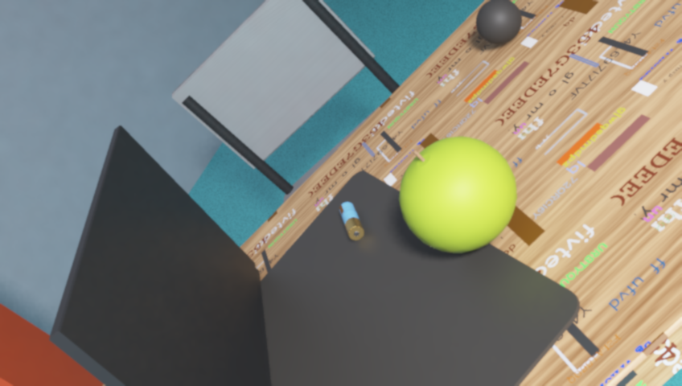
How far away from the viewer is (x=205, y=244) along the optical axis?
69.5 cm

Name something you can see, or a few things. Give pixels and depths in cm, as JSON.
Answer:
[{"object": "battery", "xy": [351, 221], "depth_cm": 68.2}, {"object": "ball", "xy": [499, 21], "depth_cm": 70.1}]

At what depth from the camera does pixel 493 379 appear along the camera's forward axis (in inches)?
17.95

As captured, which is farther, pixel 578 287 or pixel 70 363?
pixel 70 363

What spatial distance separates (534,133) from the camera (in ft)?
1.963

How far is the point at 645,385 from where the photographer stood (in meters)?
0.404

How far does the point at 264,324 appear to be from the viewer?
2.285ft

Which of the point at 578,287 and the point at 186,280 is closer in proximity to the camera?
the point at 578,287

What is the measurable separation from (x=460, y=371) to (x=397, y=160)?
291 millimetres

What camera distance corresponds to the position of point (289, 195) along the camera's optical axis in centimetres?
197.3

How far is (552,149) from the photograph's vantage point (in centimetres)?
56.7

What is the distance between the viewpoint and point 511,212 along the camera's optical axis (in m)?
0.521

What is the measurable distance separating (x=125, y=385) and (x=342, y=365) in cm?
18.5

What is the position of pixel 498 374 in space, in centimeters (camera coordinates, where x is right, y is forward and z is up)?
(9.4, 45.6, -10.8)

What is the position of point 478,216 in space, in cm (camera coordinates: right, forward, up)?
(9.1, 50.3, -1.6)

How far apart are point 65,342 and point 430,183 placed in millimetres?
246

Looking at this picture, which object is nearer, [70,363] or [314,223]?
[314,223]

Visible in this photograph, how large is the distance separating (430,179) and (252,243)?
382 mm
